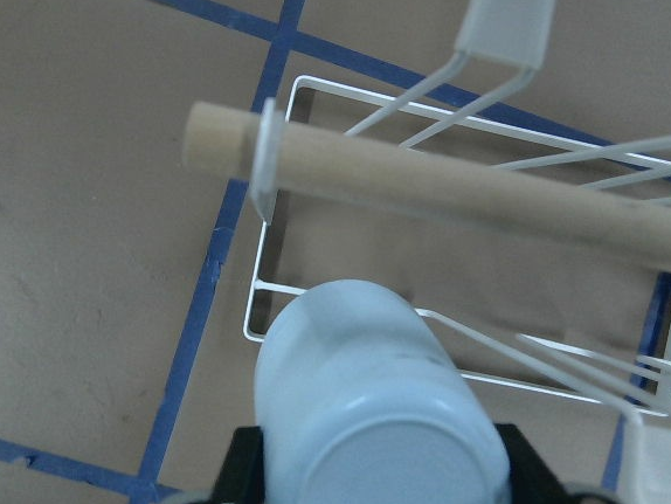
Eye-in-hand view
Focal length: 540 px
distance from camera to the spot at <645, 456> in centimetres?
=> roughly 13.0 cm
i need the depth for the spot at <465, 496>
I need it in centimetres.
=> roughly 12.9 cm
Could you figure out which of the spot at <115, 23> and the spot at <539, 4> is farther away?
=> the spot at <115, 23>
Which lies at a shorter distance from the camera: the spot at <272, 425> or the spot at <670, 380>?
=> the spot at <272, 425>
